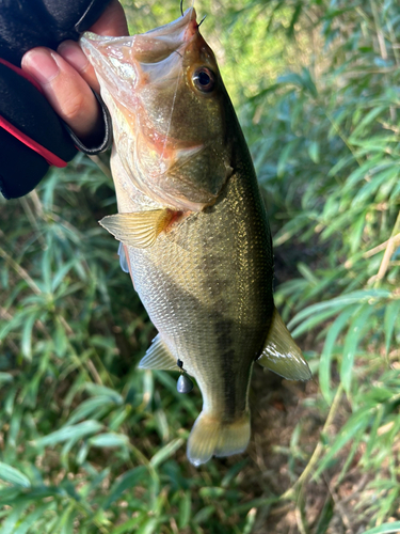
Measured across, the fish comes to 0.097 m.
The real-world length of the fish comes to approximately 0.288 m.
